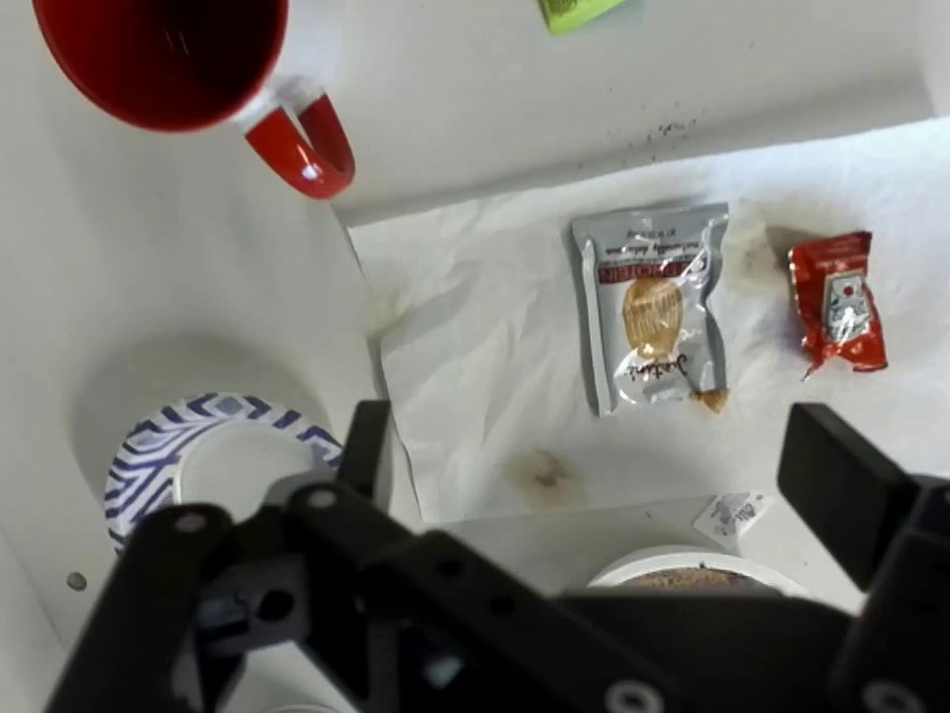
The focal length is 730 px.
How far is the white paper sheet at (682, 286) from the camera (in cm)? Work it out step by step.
True size ~ 17.4 cm
Edge pixels: (663, 165), (715, 493)
Apparent size = sqrt((715 - 663)**2 + (493 - 165)**2) = 332 px
Distance = focal length * true size / apparent size = 730 * 17.4 / 332 = 38.3 cm
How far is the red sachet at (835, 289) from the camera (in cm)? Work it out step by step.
True size ~ 5.7 cm
Edge pixels: (829, 239), (844, 357)
Apparent size = sqrt((844 - 829)**2 + (357 - 239)**2) = 119 px
Distance = focal length * true size / apparent size = 730 * 5.7 / 119 = 35.0 cm
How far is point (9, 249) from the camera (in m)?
0.39
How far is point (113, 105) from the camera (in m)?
0.25
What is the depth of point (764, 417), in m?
0.37
